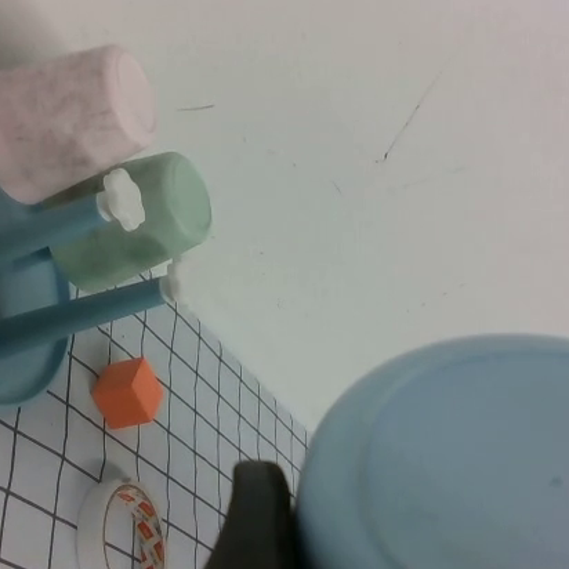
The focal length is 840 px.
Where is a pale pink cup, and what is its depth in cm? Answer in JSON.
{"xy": [62, 116], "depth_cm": 45.6}
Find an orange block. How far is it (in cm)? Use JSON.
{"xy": [126, 394], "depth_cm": 61.8}
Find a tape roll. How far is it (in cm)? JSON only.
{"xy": [123, 544], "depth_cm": 61.2}
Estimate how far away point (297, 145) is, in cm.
65.5
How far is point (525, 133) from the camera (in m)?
0.64
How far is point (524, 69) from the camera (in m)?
0.59
